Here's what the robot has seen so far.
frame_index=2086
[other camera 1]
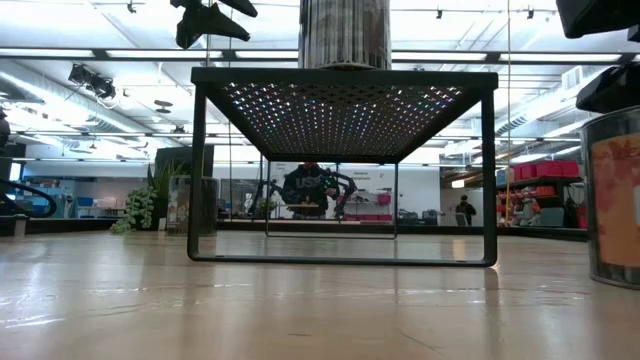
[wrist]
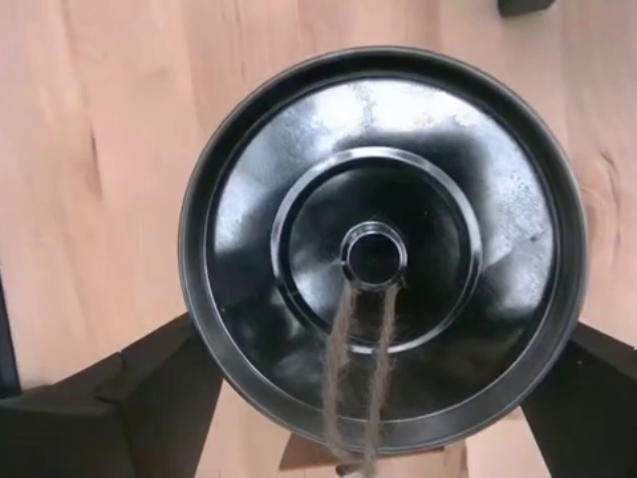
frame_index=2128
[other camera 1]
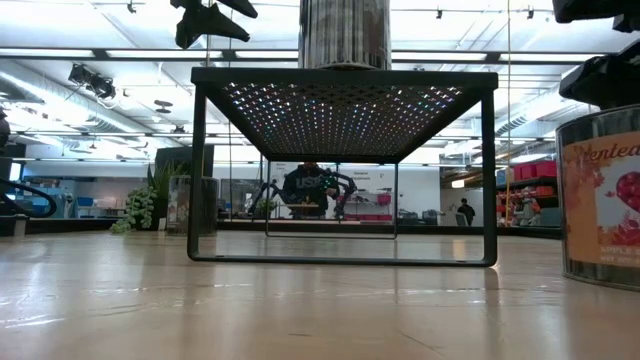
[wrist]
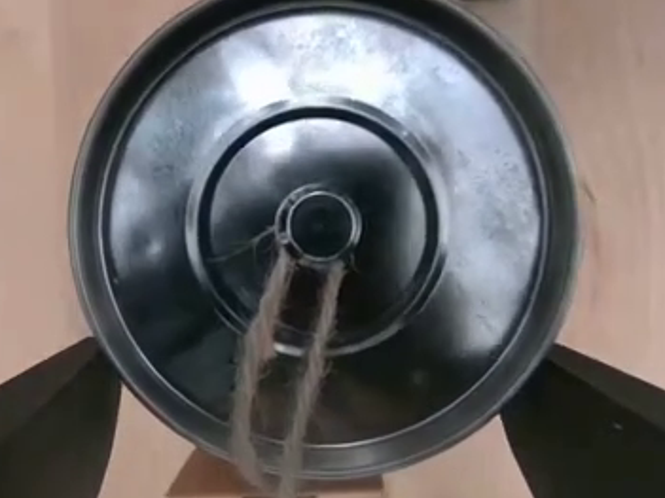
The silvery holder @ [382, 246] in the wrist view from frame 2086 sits 8.2 centimetres from the camera.
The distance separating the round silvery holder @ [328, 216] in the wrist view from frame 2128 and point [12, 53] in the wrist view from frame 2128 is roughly 14.2 centimetres.
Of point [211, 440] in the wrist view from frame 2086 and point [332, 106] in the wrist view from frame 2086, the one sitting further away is point [211, 440] in the wrist view from frame 2086.
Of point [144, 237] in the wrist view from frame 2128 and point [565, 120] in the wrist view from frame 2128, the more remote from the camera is point [565, 120] in the wrist view from frame 2128.
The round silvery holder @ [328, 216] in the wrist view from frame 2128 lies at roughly 8.6 centimetres from the camera.
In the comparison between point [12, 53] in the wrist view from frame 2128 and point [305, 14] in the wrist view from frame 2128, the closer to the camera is point [305, 14] in the wrist view from frame 2128.
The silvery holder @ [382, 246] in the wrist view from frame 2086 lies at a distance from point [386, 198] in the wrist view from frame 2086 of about 0.9 centimetres.
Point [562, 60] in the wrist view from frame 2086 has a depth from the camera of 14.8 centimetres.
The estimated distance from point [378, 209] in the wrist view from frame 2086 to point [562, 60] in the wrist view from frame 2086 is 11.3 centimetres.
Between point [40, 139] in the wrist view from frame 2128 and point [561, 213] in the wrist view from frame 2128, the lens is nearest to point [561, 213] in the wrist view from frame 2128.
